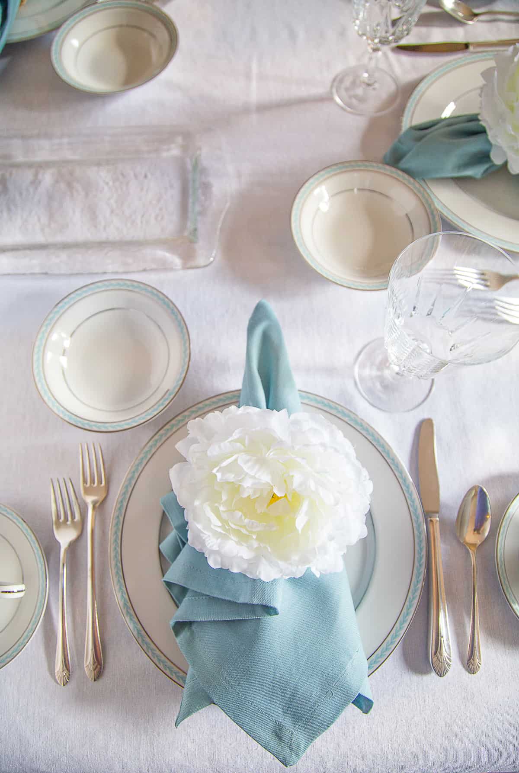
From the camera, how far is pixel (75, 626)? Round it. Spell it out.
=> fifty-nine centimetres
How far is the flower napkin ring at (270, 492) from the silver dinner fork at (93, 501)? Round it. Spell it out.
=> twenty-two centimetres
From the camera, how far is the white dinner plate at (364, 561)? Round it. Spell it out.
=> fifty-nine centimetres
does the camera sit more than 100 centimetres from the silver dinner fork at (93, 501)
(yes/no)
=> no
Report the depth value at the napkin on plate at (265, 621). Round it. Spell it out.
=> fifty-two centimetres
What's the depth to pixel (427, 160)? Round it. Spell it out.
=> seventy-four centimetres
